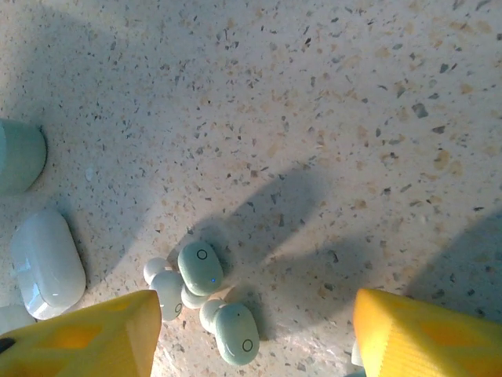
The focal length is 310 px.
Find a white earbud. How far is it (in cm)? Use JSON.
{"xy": [230, 322], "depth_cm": 11.0}
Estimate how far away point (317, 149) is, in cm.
10.5
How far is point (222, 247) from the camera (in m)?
0.126
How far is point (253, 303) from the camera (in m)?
0.118
